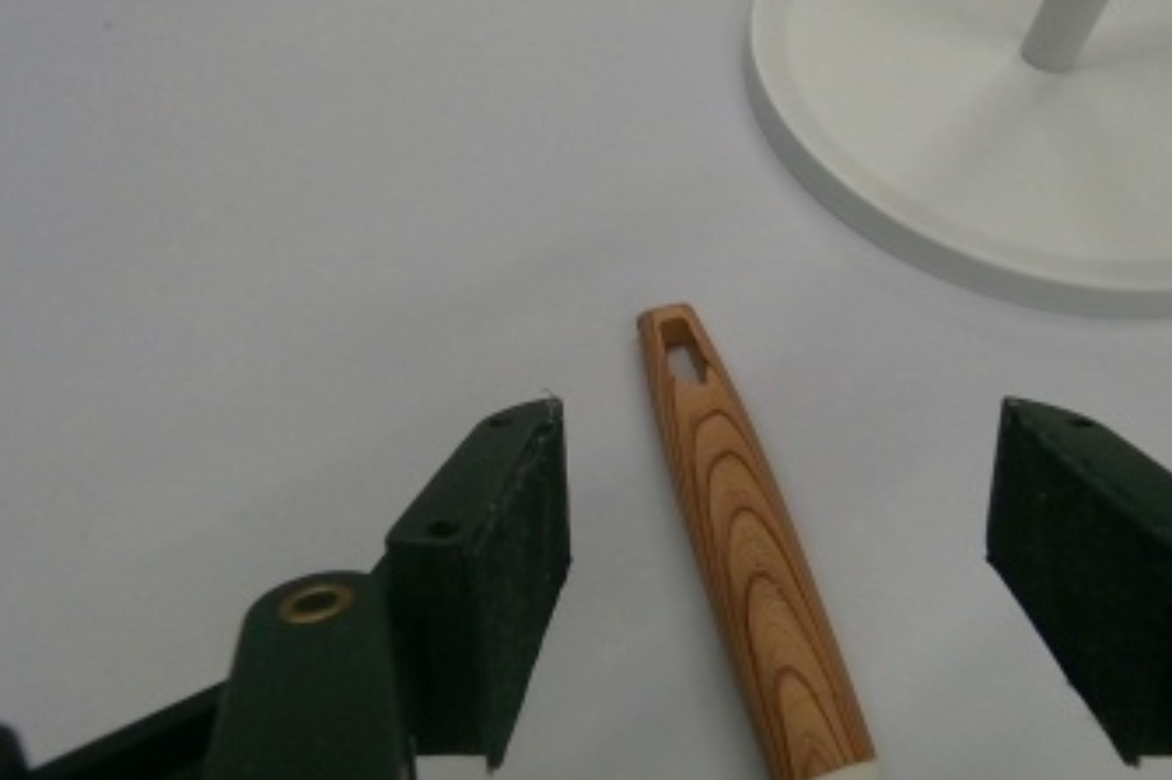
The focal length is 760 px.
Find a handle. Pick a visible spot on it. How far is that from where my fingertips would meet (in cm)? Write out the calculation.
Where the fingertips would meet: at (764, 460), depth ≈ 11.4 cm
Handle: at (750, 554), depth ≈ 15.5 cm
Ahead = object depth - fingertip depth = 15.5 - 11.4 = 4.1 cm
Right of the fingertips ≈ 0.1 cm
Down from the fingertips ≈ 2.2 cm
Straight-line distance = √(ahead² + right² + down²) = √(4.1² + 0.1² + 2.2²) = 4.7 cm
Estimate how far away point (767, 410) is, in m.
0.194
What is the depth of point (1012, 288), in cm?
21.5
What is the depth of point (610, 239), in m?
0.219
